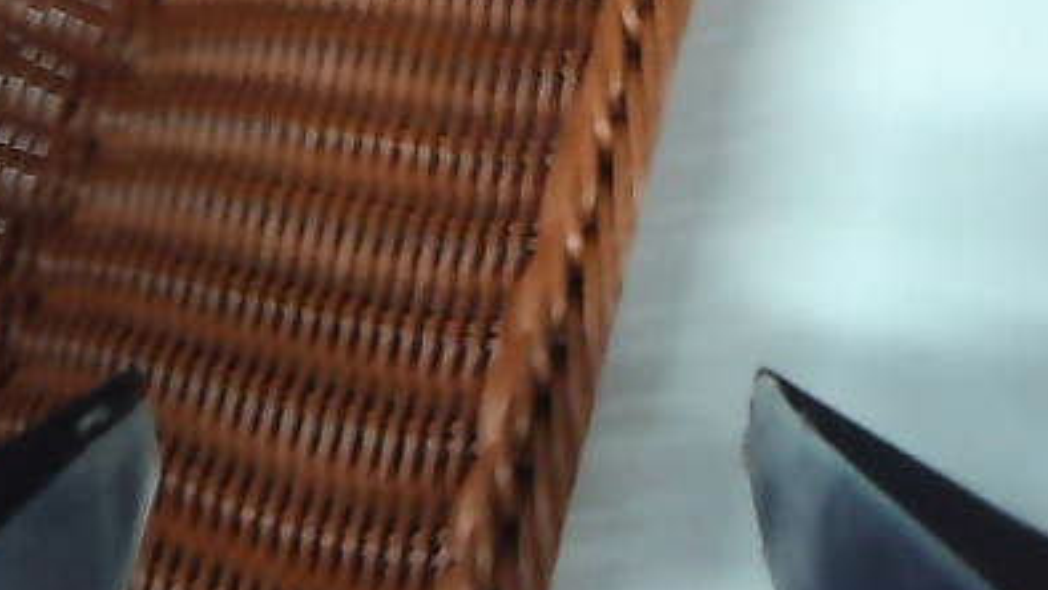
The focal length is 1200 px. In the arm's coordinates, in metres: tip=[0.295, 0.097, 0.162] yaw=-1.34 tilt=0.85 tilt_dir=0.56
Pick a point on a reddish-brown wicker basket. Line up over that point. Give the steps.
Reddish-brown wicker basket: pixel (355, 179)
Where the gripper would land: (684, 581)
Error right in the picture ≈ -0.067 m
Error up in the picture ≈ 0.090 m
Picture right, in the arm's axes = (cos(yaw), sin(yaw)) = (cos(-1.34), sin(-1.34)) = (0.229, -0.973)
Picture up, in the arm's axes = (-sin(yaw), cos(yaw)) = (0.973, 0.229)
Move = error right × picture right + error up × picture up = -0.067 × (0.229, -0.973) + 0.090 × (0.973, 0.229) = (0.072, 0.086) m
New position = tip + move = (0.295, 0.097) + (0.072, 0.086) = (0.367, 0.183) m
Distance to move = √(0.072² + 0.086²) = 0.112 m
Already lined up (within 0.02 m)? 0.112 ≥ 0.02, so no
